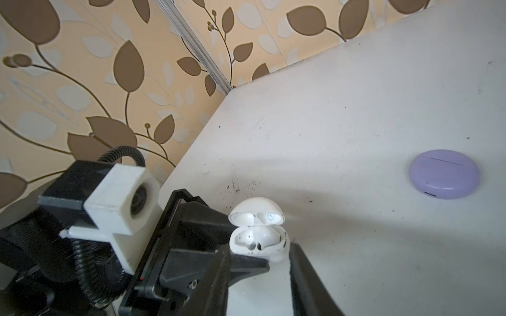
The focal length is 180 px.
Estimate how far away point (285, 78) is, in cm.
55.0
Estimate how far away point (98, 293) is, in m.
0.125
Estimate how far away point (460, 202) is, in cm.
16.5
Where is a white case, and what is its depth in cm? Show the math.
Location: (257, 232)
Endpoints: (234, 230), (284, 229)
Span in pixels = sqrt((284 - 234)^2 + (230 - 229)^2) = 50 px
Actual span ≈ 4.0 cm
Depth = focal length * actual span / span in pixels = 180 * 4.0 / 50 = 14.4 cm
